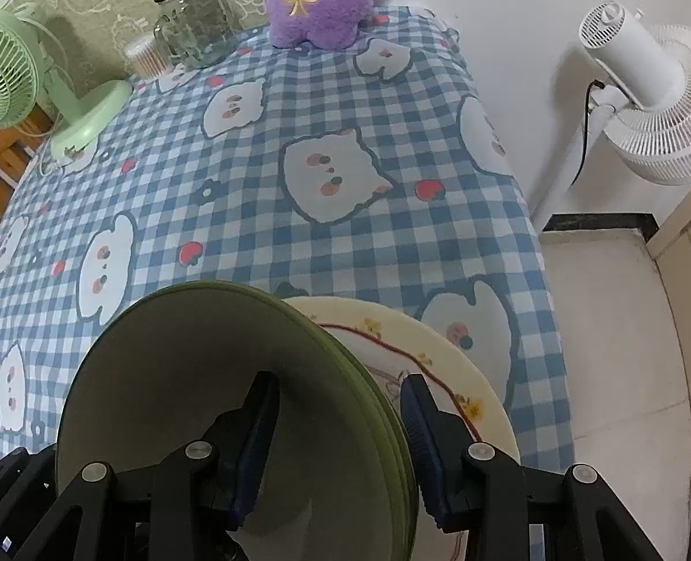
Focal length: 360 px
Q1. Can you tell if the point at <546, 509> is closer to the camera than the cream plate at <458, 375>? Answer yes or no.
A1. yes

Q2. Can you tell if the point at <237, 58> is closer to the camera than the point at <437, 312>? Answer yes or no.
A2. no

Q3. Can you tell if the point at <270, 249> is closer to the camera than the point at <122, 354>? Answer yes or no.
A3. no

